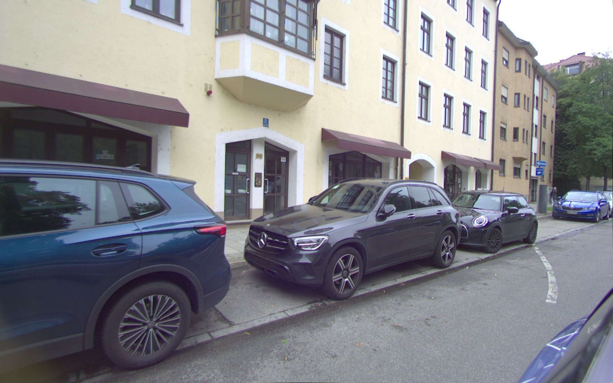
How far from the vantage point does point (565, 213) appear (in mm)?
15505

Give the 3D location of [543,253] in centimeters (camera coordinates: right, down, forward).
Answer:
(564, 149, 741)

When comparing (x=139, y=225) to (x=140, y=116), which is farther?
(x=140, y=116)

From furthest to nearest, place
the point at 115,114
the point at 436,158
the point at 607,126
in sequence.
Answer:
the point at 607,126, the point at 436,158, the point at 115,114

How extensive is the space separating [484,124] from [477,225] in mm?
18100

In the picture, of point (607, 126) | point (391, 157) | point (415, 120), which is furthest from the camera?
point (607, 126)

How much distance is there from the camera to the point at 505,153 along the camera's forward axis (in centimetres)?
2472

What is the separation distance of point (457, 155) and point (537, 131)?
20986 millimetres

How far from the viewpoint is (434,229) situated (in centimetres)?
566

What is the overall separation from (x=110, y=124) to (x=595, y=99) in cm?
5105

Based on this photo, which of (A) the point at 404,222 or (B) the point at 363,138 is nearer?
(A) the point at 404,222

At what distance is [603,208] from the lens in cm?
1531

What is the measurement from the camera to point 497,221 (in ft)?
24.7

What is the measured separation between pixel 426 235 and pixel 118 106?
6.34 meters

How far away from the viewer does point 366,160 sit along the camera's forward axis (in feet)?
45.1

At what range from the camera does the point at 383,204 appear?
16.1 ft

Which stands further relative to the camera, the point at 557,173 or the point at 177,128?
the point at 557,173

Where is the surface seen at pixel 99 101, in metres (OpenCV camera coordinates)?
(-3.92, -1.61, 6.12)

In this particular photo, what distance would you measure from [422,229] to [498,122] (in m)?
22.5

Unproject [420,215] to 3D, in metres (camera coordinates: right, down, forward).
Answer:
(1.98, 0.45, 5.34)

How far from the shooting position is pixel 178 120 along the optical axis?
717cm

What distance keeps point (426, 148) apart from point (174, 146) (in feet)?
42.6

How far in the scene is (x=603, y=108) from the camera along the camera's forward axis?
3586cm
